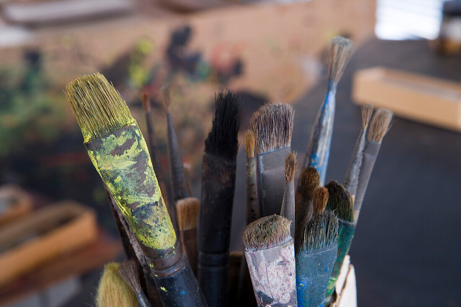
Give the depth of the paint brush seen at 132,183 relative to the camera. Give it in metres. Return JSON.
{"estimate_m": 0.309}
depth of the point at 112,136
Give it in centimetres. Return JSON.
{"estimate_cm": 30.0}
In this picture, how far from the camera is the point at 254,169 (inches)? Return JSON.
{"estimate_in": 15.0}
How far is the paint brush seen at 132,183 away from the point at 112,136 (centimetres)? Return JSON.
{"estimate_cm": 2.7}
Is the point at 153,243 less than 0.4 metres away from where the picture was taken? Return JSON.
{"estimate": true}
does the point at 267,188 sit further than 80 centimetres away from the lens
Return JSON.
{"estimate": false}
